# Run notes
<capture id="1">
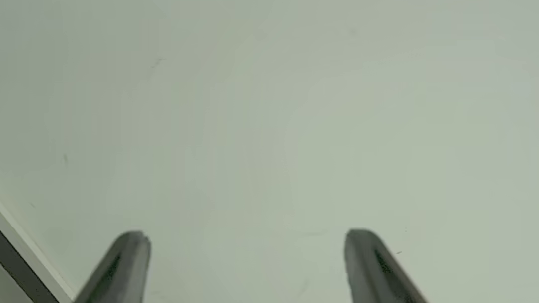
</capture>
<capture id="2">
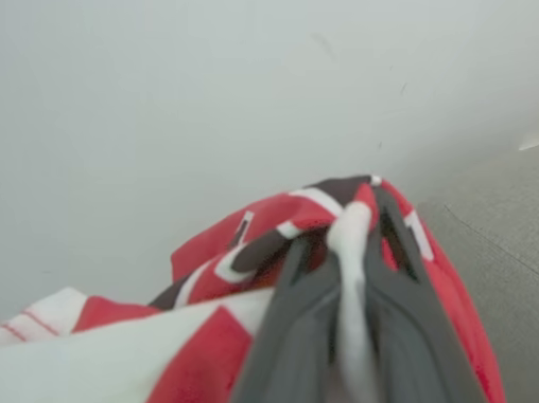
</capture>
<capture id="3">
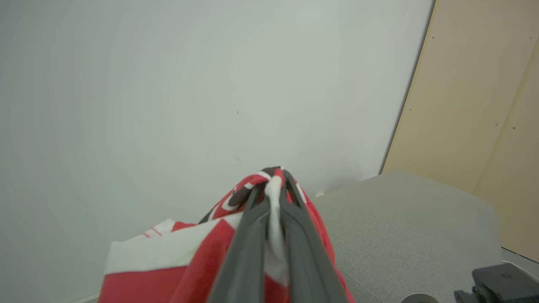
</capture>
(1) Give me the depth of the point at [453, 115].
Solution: The point at [453, 115] is at a depth of 1033 mm.
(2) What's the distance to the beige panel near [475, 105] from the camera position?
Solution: The beige panel near [475, 105] is at a depth of 945 mm.
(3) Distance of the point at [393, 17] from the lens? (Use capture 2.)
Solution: Relative to the camera, the point at [393, 17] sits at a depth of 692 mm.
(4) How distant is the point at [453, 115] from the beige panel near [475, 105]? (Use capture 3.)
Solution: The distance separating the beige panel near [475, 105] and the point at [453, 115] is roughly 103 mm.
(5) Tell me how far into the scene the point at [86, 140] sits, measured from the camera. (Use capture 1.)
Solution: Seen from the camera, the point at [86, 140] lies at a depth of 649 mm.
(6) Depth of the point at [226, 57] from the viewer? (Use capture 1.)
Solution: The distance from the camera to the point at [226, 57] is 612 mm.
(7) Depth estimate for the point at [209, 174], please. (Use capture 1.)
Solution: The range from the camera to the point at [209, 174] is 682 mm.
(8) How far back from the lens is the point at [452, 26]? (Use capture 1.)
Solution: The range from the camera to the point at [452, 26] is 612 mm.
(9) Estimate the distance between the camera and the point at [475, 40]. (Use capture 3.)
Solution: Relative to the camera, the point at [475, 40] sits at a depth of 931 mm.
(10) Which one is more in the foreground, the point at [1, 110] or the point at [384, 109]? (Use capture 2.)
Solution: In the comparison between the point at [1, 110] and the point at [384, 109], the closer to the camera is the point at [1, 110].
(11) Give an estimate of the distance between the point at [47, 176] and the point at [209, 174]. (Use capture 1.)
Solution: The point at [209, 174] lies at a distance from the point at [47, 176] of about 231 mm.
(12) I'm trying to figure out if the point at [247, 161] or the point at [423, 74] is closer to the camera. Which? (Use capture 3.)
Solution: Of the point at [247, 161] and the point at [423, 74], the lower depth value goes to the point at [247, 161].
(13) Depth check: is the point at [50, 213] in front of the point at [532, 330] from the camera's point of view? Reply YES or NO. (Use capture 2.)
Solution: NO
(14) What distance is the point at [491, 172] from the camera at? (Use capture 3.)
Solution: The estimated depth of the point at [491, 172] from the camera is 942 mm.
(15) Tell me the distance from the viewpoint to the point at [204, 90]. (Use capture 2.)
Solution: Looking through the camera, the point at [204, 90] is about 610 mm away.
